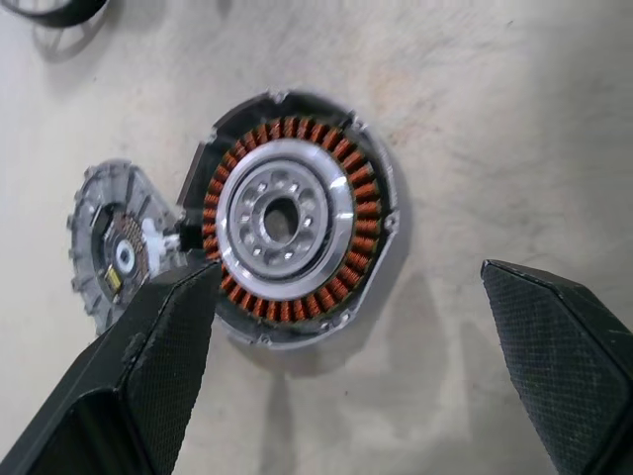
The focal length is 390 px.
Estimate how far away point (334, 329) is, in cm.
13.0
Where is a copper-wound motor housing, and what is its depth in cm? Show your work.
Position in the image: (291, 148)
Endpoints: (255, 98), (336, 329)
Size in pixels = sqrt((336 - 255)^2 + (329 - 98)^2) = 245 px
Actual size ≈ 9.4 cm
Depth = focal length * actual size / size in pixels = 390 * 9.4 / 245 = 15.0 cm
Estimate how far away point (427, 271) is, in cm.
12.9
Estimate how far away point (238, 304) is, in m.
0.149
